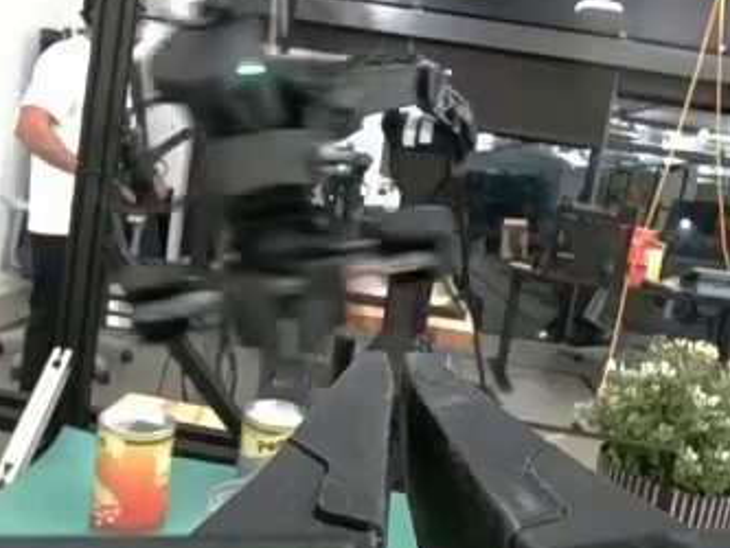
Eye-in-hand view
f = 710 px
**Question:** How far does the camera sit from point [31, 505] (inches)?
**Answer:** about 25.1 in

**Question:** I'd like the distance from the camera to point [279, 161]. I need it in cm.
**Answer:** about 37.2 cm

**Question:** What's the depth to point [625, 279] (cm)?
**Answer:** about 382.1 cm

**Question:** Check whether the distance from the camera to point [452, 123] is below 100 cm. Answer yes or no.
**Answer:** yes

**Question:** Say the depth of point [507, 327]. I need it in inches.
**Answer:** about 162.4 in

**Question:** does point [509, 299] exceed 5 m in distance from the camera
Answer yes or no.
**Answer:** no

